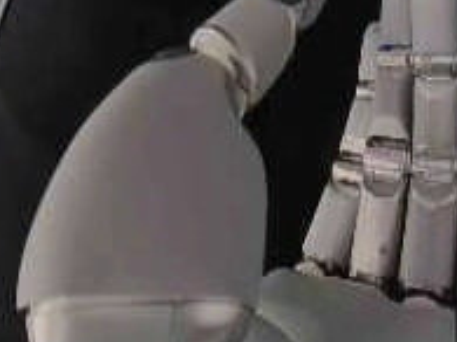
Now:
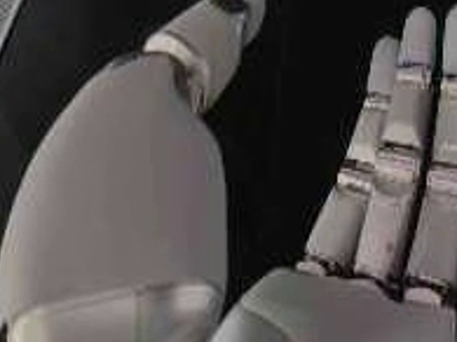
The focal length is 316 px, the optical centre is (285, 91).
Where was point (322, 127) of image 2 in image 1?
[322, 82]
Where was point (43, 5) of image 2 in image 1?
out of view
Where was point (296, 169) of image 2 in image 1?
[297, 126]
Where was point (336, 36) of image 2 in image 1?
out of view
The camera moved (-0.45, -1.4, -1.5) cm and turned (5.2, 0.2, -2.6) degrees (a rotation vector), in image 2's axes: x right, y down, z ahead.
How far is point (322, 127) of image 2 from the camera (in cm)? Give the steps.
In image 1: (322, 82)
Lens distortion: too large to triangulate
Depth ≈ 66.0 cm
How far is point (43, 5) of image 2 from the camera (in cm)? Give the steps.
In image 1: out of view, so can't triangulate
Depth ≈ 111.7 cm
